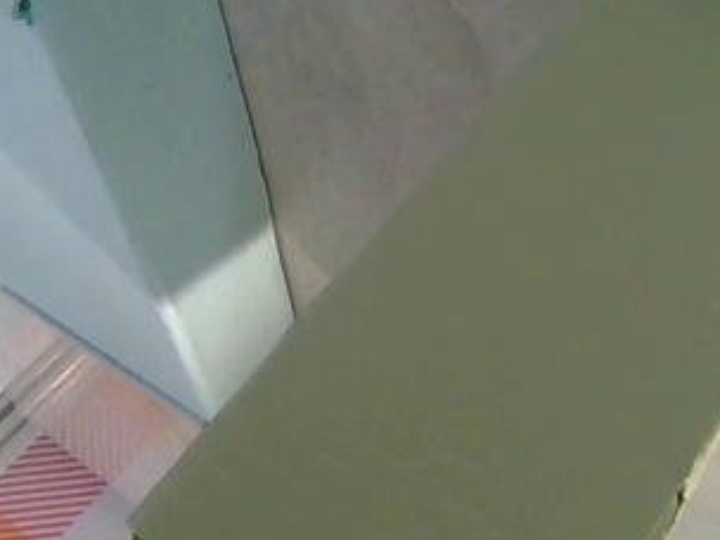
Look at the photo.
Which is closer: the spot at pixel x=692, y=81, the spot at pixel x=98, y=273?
the spot at pixel x=692, y=81
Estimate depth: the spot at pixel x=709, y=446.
10.2 cm
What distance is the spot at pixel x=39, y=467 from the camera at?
85.0 cm
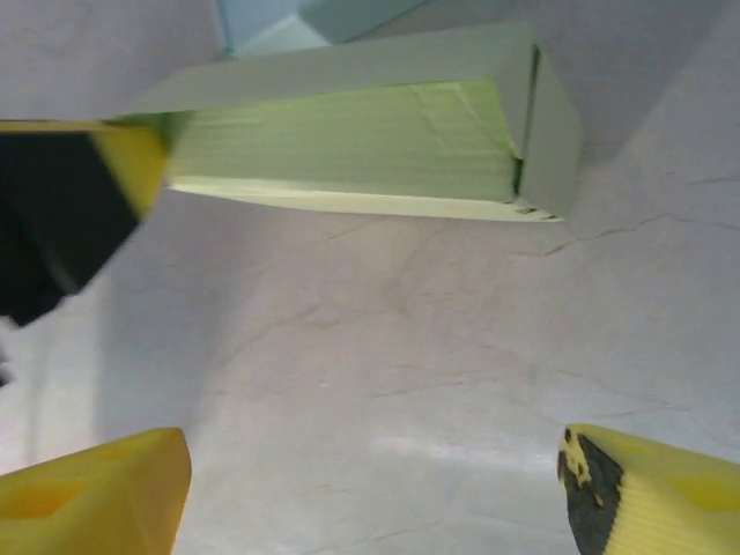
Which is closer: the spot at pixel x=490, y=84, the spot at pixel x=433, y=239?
the spot at pixel x=490, y=84
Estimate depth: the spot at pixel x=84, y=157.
14.9 cm
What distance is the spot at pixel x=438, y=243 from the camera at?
24.7 cm
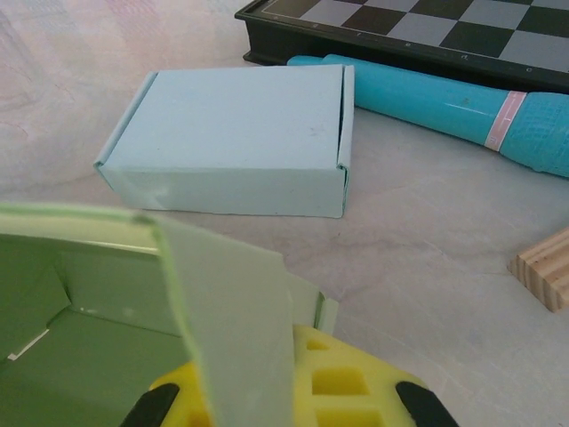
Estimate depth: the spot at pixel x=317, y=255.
20.3 cm
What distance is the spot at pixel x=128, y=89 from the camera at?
33.9 cm
